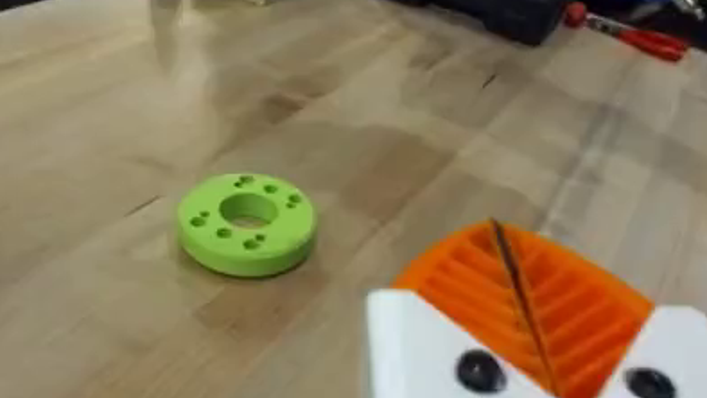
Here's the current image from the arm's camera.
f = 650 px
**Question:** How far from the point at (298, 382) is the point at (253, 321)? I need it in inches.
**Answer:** About 2 in

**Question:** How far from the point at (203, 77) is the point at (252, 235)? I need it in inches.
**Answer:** About 10 in

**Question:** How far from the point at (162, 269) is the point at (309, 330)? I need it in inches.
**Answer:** About 4 in

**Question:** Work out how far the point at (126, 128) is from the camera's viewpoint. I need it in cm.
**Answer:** About 51 cm

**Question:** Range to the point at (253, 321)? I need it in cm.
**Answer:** About 37 cm

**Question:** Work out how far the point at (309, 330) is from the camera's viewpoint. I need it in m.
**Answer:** About 0.37 m

